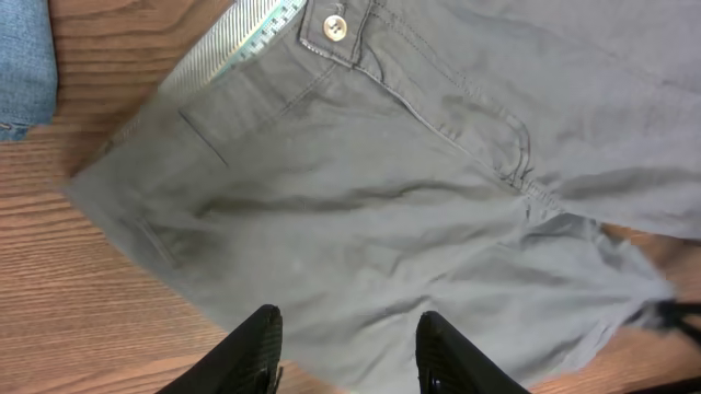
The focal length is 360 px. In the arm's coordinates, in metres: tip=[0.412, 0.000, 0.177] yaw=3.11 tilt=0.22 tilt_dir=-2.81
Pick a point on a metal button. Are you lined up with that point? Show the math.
Metal button: pixel (334, 23)
Where the gripper would land: (298, 152)
Offset right in the picture ≈ 0.027 m
Offset up in the picture ≈ 0.087 m
Picture right, in the arm's axes = (cos(yaw), sin(yaw)) = (cos(3.11), sin(3.11)) = (-1.000, 0.032)
Picture up, in the arm's axes = (-sin(yaw), cos(yaw)) = (-0.032, -1.000)
Move = offset right × picture right + offset up × picture up = 0.027 × (-1.000, 0.032) + 0.087 × (-0.032, -1.000) = (-0.030, -0.086) m
Goal = tip + move = (0.412, 0.000) + (-0.030, -0.086) = (0.382, -0.086) m
Distance to move = √((-0.030)² + (-0.086)²) = 0.091 m
Lined up (within 0.02 m)? 0.091 ≥ 0.02, so no
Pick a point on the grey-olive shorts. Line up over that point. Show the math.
Grey-olive shorts: pixel (383, 181)
Where the gripper would land: (298, 152)
Offset right in the picture ≈ 0.067 m
Offset up in the picture ≈ -0.026 m
Picture right, in the arm's axes = (cos(yaw), sin(yaw)) = (cos(3.11), sin(3.11)) = (-1.000, 0.032)
Picture up, in the arm's axes = (-sin(yaw), cos(yaw)) = (-0.032, -1.000)
Move = offset right × picture right + offset up × picture up = 0.067 × (-1.000, 0.032) + (-0.026) × (-0.032, -1.000) = (-0.066, 0.028) m
Goal = tip + move = (0.412, 0.000) + (-0.066, 0.028) = (0.346, 0.028) m
Distance to move = √((-0.066)² + 0.028²) = 0.072 m
Lined up before the move (within 0.02 m)? 0.072 ≥ 0.02, so no
